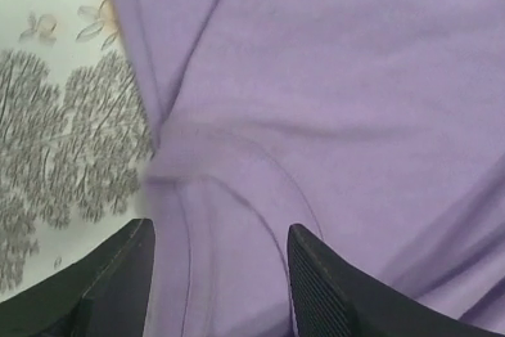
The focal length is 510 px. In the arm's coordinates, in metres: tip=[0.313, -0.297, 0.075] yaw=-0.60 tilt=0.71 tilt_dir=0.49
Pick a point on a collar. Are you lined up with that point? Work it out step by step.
Collar: pixel (207, 169)
Where the gripper would land, going straight down: (168, 185)
Gap right in the image ≈ 0.015 m
Gap up in the image ≈ 0.006 m
Image right, in the arm's axes = (cos(yaw), sin(yaw)) = (cos(-0.60), sin(-0.60)) = (0.825, -0.565)
Image up, in the arm's axes = (-sin(yaw), cos(yaw)) = (0.565, 0.825)
Move = gap right * image right + gap up * image up = 0.015 * (0.825, -0.565) + 0.006 * (0.565, 0.825) = (0.016, -0.004) m
Target = tip + move = (0.313, -0.297) + (0.016, -0.004) = (0.329, -0.301) m
Length of the move = sqrt(0.016^2 + (-0.004)^2) = 0.016 m
Lined up (within 0.02 m)? 0.016 < 0.02, so yes
